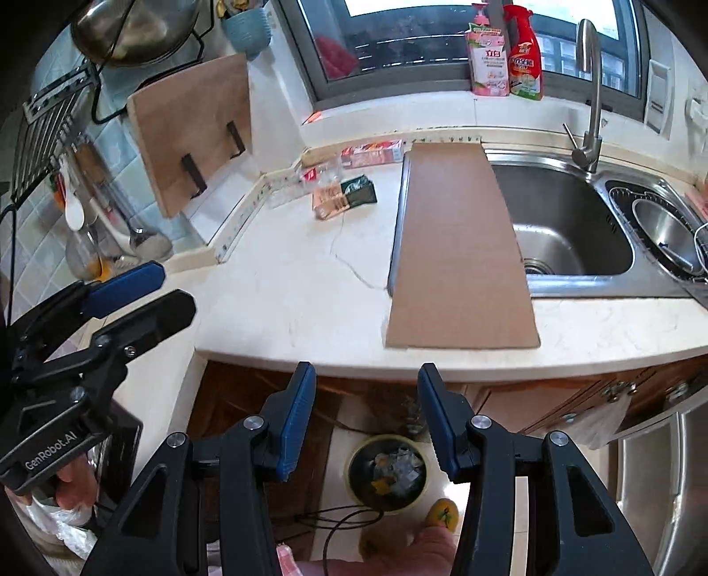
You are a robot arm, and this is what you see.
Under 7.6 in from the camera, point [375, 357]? No.
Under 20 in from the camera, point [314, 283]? Yes.
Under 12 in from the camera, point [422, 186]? No.
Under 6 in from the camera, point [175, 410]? No.
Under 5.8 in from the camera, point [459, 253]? No.
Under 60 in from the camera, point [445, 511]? Yes.
